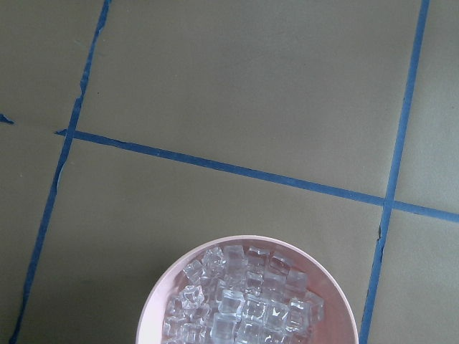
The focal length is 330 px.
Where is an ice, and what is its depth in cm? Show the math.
Position in the image: (191, 297)
Edges: (188, 285), (195, 308)
Size in pixels = √((195 - 188)² + (308 - 285)²) = 24 px
Actual size ≈ 2.5 cm
Depth = focal length · actual size / size in pixels = 330 · 2.5 / 24 = 34.4 cm
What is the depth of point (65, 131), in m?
0.419
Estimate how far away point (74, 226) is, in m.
0.409
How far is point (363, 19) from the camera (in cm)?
42.6
